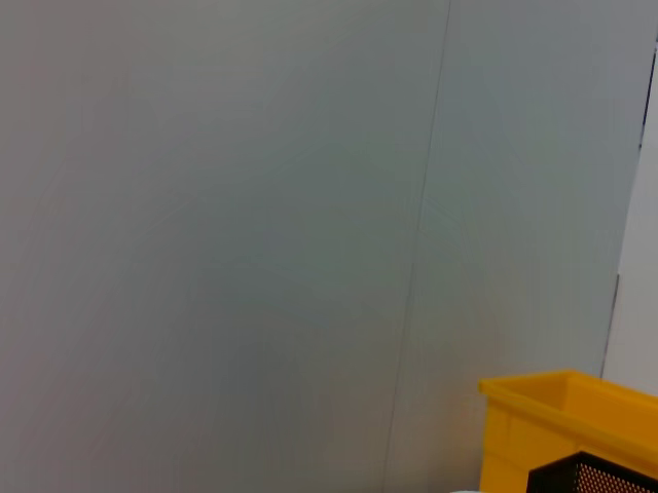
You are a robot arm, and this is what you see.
Prompt: Compute the depth of the spot at (x=505, y=416) in camera coordinates. Use cm.
Response: 53.1 centimetres.

Prompt: does the spot at (x=604, y=321) sit closer to the lens than the spot at (x=461, y=387) does
Yes or no?
Response: No.

Prompt: which one is more distant the spot at (x=119, y=435) or the spot at (x=401, y=34)
Response: The spot at (x=401, y=34).

Prompt: From this vantage point, how far off is the spot at (x=292, y=365)? Use cm.
Response: 46.3 centimetres.

Prompt: Based on this photo, what's the distance between the spot at (x=614, y=84) and the spot at (x=604, y=321)? Use cm.
Response: 29.1 centimetres.

Prompt: Range to the spot at (x=614, y=84)? Use cm.
Response: 72.0 centimetres.

Prompt: I want to know how far the spot at (x=119, y=435) is from the spot at (x=401, y=34). Use cm.
Response: 34.9 centimetres.

